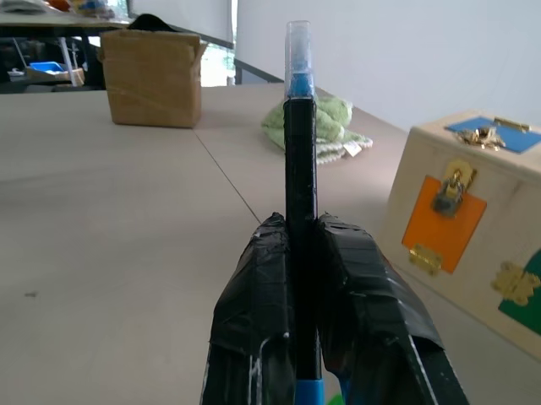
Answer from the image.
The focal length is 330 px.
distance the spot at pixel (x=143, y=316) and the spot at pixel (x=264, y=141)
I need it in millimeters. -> 368
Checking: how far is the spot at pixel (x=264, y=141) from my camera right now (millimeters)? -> 548
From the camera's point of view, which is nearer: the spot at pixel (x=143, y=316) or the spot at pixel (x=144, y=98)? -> spot at pixel (x=143, y=316)
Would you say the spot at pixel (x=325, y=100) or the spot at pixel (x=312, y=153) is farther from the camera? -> spot at pixel (x=325, y=100)
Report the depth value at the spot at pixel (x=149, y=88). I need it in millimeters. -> 525
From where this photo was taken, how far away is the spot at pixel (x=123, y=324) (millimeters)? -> 235
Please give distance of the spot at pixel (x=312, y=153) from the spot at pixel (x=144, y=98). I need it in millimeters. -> 516
